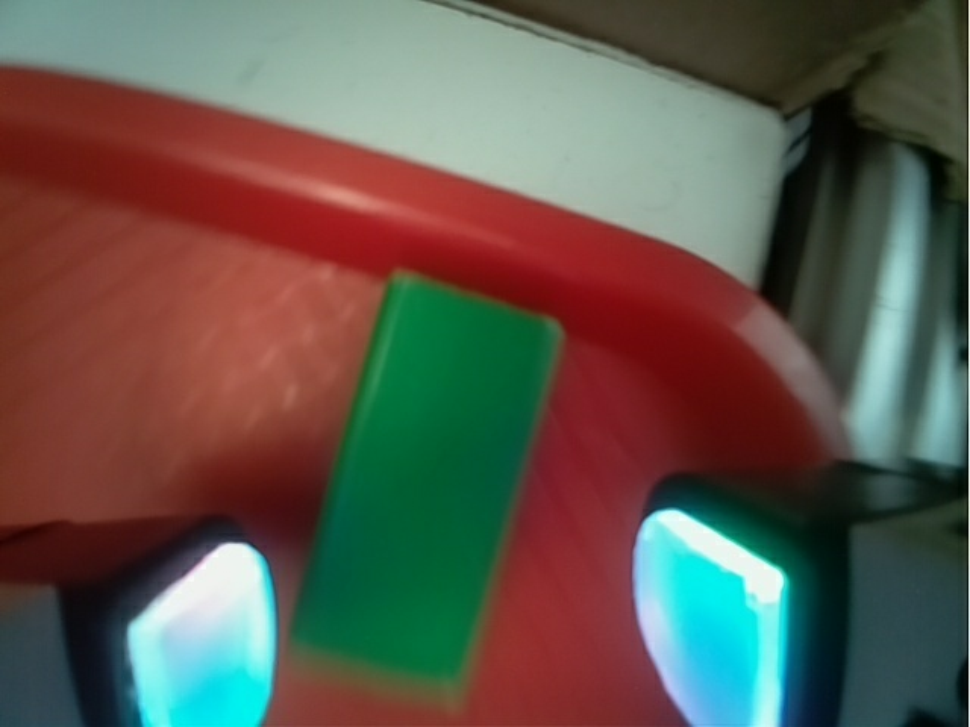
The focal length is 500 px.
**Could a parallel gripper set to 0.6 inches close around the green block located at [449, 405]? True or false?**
false

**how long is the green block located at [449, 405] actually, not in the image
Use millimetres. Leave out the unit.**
64

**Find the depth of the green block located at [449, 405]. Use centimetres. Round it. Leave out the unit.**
8

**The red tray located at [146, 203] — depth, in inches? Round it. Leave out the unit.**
3

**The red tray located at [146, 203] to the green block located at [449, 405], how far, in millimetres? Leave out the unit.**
66

